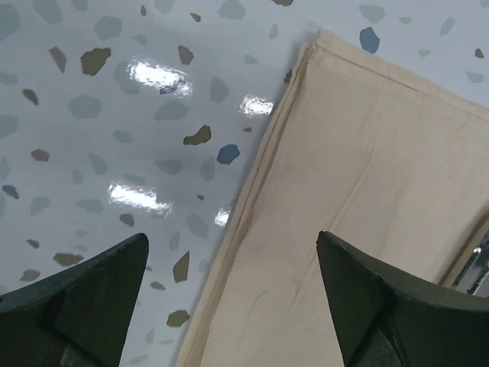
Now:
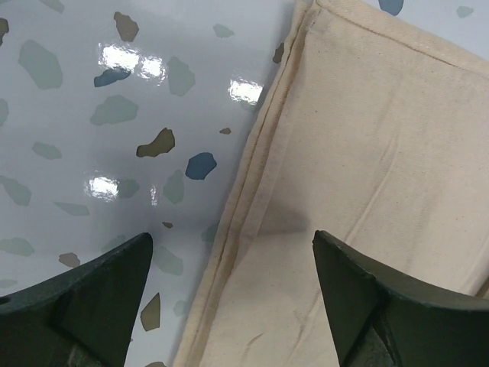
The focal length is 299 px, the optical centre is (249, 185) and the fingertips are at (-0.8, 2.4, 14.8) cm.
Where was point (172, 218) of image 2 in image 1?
[204, 192]
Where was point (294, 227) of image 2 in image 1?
[294, 205]
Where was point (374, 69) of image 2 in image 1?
[357, 90]
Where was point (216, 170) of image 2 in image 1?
[239, 158]
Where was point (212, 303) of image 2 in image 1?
[229, 262]
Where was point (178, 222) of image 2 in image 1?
[208, 195]
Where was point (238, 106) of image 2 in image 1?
[258, 112]
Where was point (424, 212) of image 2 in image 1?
[396, 200]
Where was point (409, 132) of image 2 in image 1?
[383, 137]
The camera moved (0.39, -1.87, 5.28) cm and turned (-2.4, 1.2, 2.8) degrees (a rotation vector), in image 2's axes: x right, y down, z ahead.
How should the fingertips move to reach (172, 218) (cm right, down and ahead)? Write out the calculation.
Same point in image 1: (204, 192)
Lens distortion: small
With the camera's turn undone = (204, 192) rotated by (2.4, -1.2, -2.8) degrees = (198, 182)
Parallax in y = 182 - 218 = -36 px
Pixels from centre = 182 - 185 = -3 px
Depth = (focal length * move down - pixels from centre * move ahead) / parallax = (299 * (-1.87) - (-3) * 5.28) / (-36) = (-559.13 - (-15.84)) / (-36) = -543.29 / (-36) = 15.1 cm
Right of the camera = (x - centre x) * depth / focal length = (172 - 249) * 15.1 / 299 = -3.9 cm
Down from the camera = (y - centre y) * depth / focal length = (218 - 185) * 15.1 / 299 = 1.7 cm
From the fingertips = (right, down, depth) - fingertips = (-3.9, 1.7, 15.1) - (-0.8, 2.4, 14.8) = (-3.1, -0.7, 0.3) cm
Would the fingertips close on that exact spot? maybe
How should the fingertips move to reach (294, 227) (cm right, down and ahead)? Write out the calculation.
Same point in image 1: (294, 205)
Lens distortion: small
With the camera's turn undone = (294, 205) rotated by (2.4, -1.2, -2.8) degrees = (288, 190)
Parallax in y = 190 - 227 = -37 px
Pixels from centre = 190 - 185 = 5 px
Depth = (focal length * move down - pixels from centre * move ahead) / parallax = (299 * (-1.87) - 5 * 5.28) / (-37) = (-559.13 - 26.4) / (-37) = -585.53 / (-37) = 15.8 cm
Right of the camera = (x - centre x) * depth / focal length = (294 - 249) * 15.8 / 299 = 2.4 cm
Down from the camera = (y - centre y) * depth / focal length = (227 - 185) * 15.8 / 299 = 2.2 cm
From the fingertips = (right, down, depth) - fingertips = (2.4, 2.2, 15.8) - (-0.8, 2.4, 14.8) = (3.2, -0.2, 1.0) cm
Would the fingertips close on that exact spot? maybe
